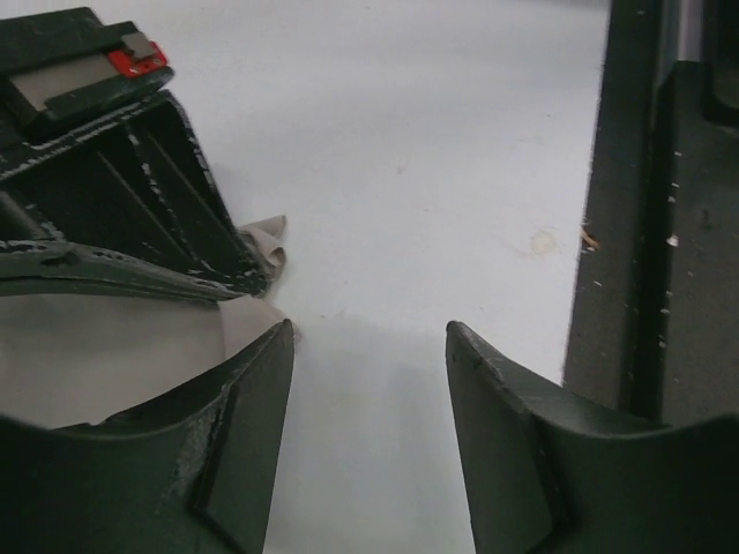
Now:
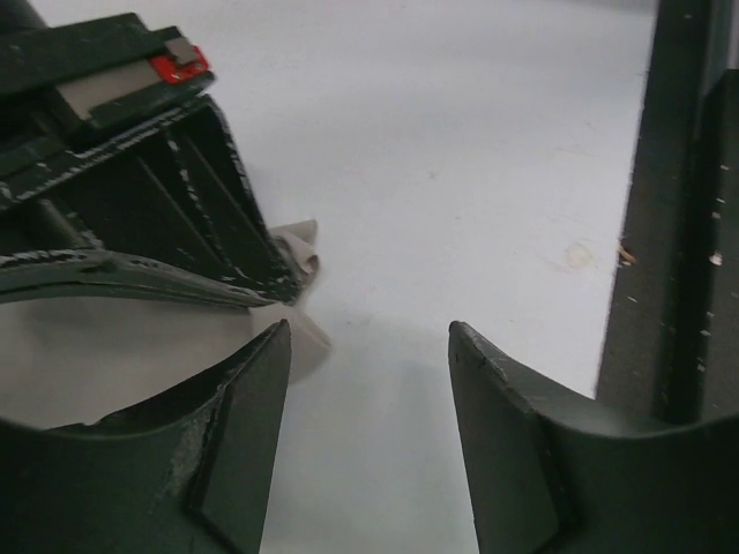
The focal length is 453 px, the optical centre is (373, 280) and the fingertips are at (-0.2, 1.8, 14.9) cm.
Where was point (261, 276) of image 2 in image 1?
[228, 269]
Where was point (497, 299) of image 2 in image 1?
[467, 288]
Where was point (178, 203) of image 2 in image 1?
[141, 197]
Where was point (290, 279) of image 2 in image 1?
[258, 273]
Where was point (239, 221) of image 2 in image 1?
[204, 215]
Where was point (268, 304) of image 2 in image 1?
[236, 297]
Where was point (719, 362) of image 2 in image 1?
[679, 338]
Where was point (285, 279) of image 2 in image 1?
[253, 273]
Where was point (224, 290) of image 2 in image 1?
[192, 283]
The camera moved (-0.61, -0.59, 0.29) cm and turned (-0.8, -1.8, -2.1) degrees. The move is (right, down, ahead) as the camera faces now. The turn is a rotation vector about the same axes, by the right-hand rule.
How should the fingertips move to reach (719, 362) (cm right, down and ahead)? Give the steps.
In image 1: (679, 338)
Lens distortion: small
Corrected for the turn = (679, 338) rotated by (0.8, 1.8, 2.1) degrees = (697, 344)
Parallax in x = 697 - 719 = -22 px
Pixels from centre = 697 - 373 = 324 px
Depth = (focal length * move right - pixels from centre * move ahead) / parallax = (453 * (-0.61) - 324 * 0.29) / (-22) = (-276.33 - 93.96) / (-22) = -370.29 / (-22) = 16.8 cm
Right of the camera ~ 13.0 cm
Down from the camera ~ 3.1 cm
From the fingertips = (right, down, depth) - fingertips = (13.0, 3.1, 16.8) - (-0.2, 1.8, 14.9) = (13.2, 1.3, 1.9) cm
Is that point where the fingertips would close? no
